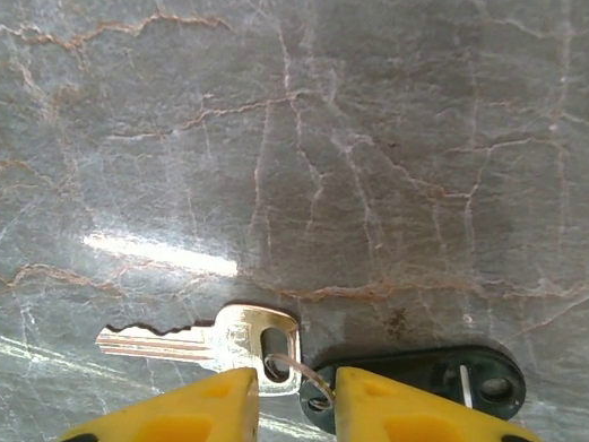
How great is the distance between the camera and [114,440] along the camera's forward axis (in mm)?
63

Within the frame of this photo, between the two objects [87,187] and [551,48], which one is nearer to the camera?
[551,48]

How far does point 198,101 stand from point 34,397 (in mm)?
101

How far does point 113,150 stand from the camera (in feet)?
0.301

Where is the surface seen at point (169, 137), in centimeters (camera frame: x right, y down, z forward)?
(-2.5, -1.7, 8.8)

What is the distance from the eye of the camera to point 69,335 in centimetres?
11.4

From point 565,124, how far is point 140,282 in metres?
0.092

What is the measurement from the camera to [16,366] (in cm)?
12.2

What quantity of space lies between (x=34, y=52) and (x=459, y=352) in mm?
106

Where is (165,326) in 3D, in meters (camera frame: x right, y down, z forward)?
(-0.031, 0.025, 0.106)

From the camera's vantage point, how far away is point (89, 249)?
0.102 metres

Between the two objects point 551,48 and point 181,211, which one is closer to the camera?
point 551,48

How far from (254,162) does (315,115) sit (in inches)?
0.60

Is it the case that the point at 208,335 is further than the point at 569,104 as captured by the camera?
Yes

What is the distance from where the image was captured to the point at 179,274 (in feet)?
0.328

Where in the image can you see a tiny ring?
(310, 374)

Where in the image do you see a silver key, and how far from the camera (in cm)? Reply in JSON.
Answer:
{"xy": [213, 338], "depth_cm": 10.5}

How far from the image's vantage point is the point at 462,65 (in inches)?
2.90

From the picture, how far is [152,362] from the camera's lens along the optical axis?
11.2 centimetres

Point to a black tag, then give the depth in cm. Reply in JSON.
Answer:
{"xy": [427, 374], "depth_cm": 9.5}
